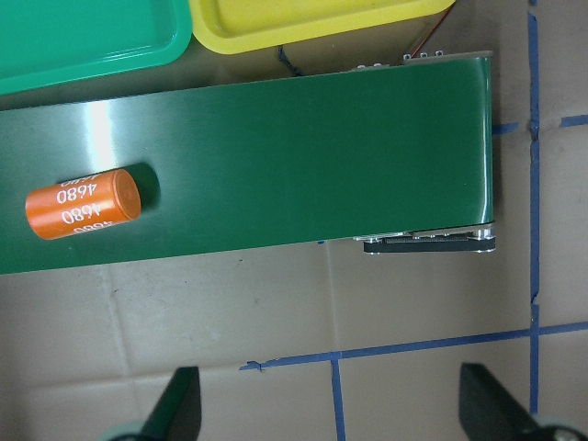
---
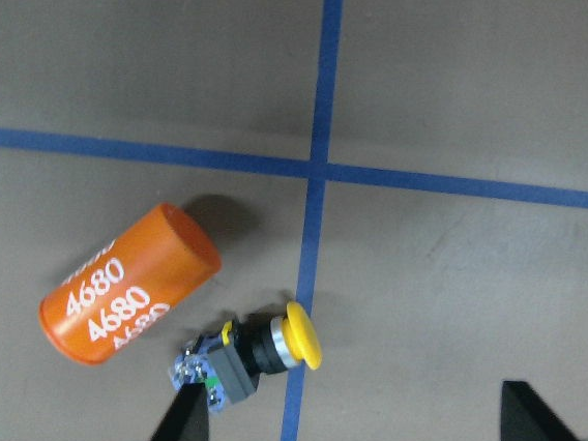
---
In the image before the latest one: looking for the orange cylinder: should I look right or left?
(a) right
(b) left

b

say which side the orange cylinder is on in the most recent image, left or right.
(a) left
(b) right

a

